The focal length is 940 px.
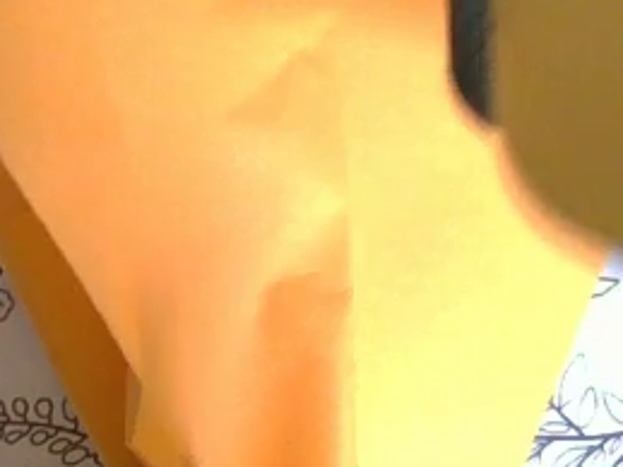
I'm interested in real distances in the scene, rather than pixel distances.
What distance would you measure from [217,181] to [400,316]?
27mm

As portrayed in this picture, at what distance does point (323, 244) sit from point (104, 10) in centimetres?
3.2

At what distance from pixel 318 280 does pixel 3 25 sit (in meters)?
0.040

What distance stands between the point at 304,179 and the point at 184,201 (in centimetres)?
1.3

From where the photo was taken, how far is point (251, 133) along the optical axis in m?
0.088

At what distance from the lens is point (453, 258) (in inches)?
4.10

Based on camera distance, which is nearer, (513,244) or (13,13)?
(13,13)

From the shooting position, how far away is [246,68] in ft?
0.285

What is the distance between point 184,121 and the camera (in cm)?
8.5

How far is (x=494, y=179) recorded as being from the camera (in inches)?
4.10

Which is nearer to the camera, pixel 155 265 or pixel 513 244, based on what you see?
pixel 155 265

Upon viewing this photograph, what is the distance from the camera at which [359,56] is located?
93mm

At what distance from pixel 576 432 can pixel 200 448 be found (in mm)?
51

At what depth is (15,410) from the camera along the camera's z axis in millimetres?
82

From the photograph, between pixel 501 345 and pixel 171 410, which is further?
pixel 501 345

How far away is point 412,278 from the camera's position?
102 mm

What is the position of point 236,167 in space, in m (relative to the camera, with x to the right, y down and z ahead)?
(-0.007, -0.006, 0.088)

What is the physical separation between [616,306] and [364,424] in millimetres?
36

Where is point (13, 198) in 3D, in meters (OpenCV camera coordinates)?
(-0.026, -0.003, 0.078)

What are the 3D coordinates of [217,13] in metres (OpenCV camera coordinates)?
(-0.009, -0.020, 0.084)

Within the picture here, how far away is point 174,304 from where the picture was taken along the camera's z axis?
8.8 centimetres
